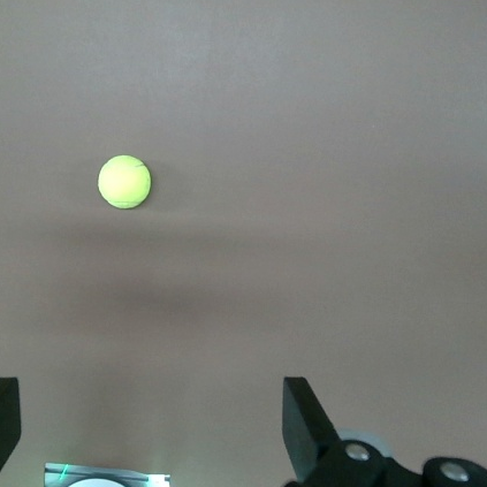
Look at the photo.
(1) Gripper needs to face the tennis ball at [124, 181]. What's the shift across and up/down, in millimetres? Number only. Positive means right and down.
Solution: -58, -70
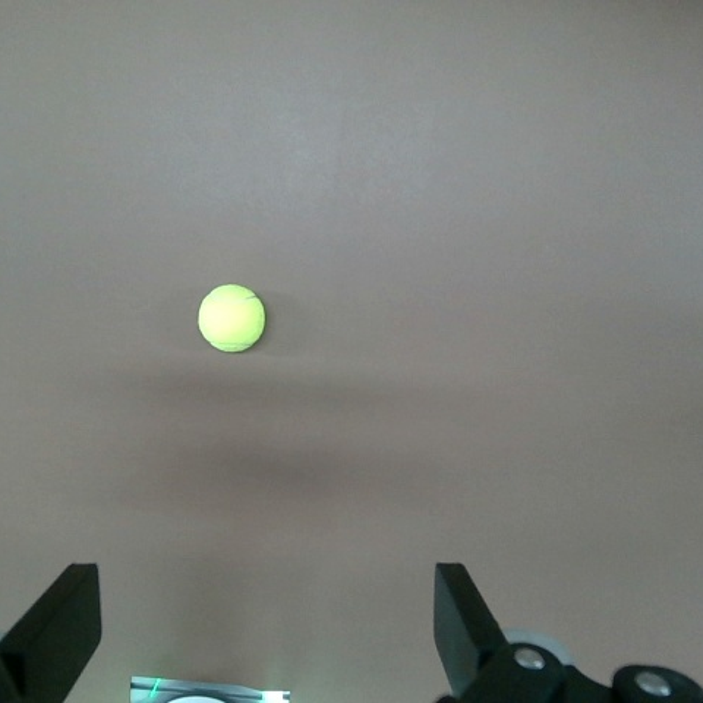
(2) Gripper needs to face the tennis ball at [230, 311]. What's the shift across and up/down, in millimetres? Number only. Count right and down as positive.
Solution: -61, -73
